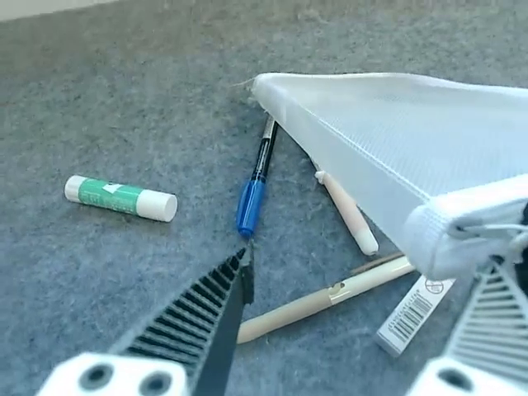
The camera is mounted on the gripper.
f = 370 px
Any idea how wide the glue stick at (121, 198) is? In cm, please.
2.0 cm
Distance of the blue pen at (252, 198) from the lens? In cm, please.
26.7 cm
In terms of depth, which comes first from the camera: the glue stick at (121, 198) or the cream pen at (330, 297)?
The cream pen
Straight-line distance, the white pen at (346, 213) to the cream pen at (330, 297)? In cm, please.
6.0 cm
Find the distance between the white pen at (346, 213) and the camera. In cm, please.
25.5 cm
